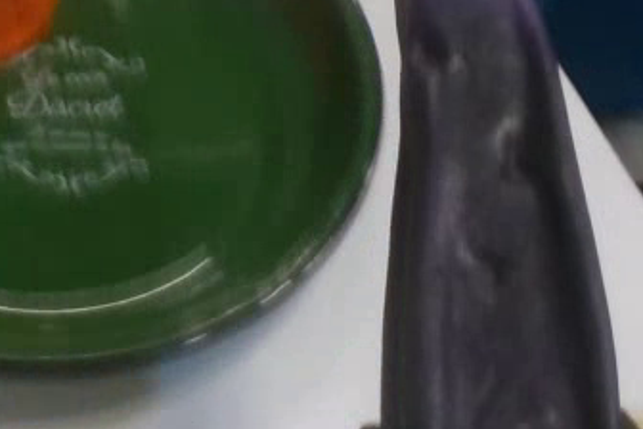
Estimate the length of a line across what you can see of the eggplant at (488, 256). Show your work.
Actual span ≈ 3.0 cm
Opposite edges: (391, 256), (596, 256)
Span in the image = 596 − 391 = 205 px
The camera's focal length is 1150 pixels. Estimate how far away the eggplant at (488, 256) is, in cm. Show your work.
Depth = focal length × actual span / span in the image = 1150 × 3.0 / 205 = 16.8 cm
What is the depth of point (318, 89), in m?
0.42
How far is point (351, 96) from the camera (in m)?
0.41
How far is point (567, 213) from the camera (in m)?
0.17
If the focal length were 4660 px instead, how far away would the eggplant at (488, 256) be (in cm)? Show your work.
Depth = focal length × actual span / span in the image = 4660 × 3.0 / 205 = 68.2 cm
